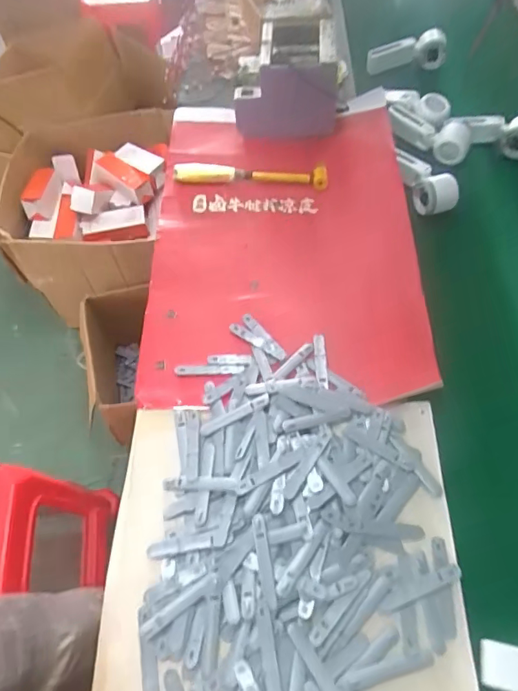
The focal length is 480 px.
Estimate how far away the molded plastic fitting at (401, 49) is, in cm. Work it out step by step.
Edges: (366, 71), (446, 44)
Actual size across the line of sight ~ 17.5 cm
Size in the image = sqrt((446 - 366)**2 + (71 - 44)**2) = 84 px
Depth = focal length * actual size / size in the image = 480 * 17.5 / 84 = 100.0 cm
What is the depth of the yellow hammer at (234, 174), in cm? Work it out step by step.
Edges: (173, 175), (327, 178)
Actual size across the line of sight ~ 26.8 cm
Size in the image = sqrt((327 - 173)**2 + (178 - 175)**2) = 154 px
Depth = focal length * actual size / size in the image = 480 * 26.8 / 154 = 83.5 cm
